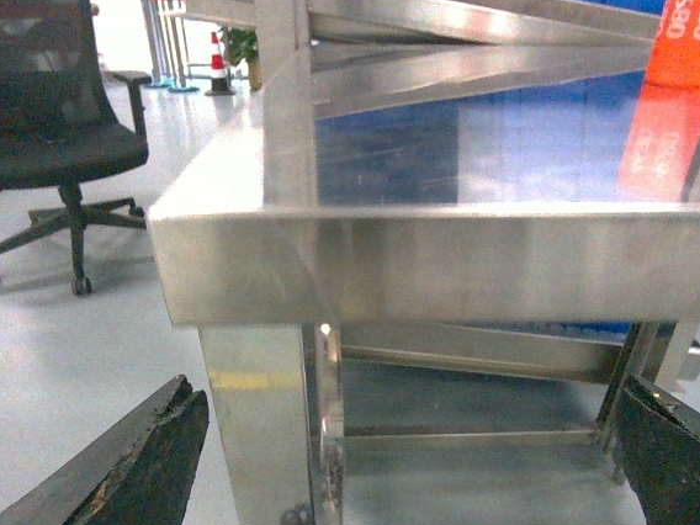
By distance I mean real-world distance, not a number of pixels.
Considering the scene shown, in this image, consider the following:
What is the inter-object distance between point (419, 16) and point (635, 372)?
0.71 meters

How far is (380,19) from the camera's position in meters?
0.65

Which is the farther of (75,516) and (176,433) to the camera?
(176,433)

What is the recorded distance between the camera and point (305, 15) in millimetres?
637

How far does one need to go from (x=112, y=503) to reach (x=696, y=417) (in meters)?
0.09

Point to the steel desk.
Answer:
[452,269]

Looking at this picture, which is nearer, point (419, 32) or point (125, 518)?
point (125, 518)

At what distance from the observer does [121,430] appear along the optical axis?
79mm

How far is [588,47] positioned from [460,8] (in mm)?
178

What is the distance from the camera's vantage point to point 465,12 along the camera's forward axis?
2.126ft

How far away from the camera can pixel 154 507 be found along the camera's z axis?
7.8cm

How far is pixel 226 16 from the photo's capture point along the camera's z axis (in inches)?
26.97

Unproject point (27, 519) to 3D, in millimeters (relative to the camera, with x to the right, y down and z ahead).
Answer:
(-41, 33, 62)

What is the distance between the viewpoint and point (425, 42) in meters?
0.68

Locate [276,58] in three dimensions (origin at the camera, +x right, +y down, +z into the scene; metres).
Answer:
(-0.096, -0.266, 0.659)

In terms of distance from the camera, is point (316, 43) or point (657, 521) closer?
point (657, 521)

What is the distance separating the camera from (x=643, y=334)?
0.85 m
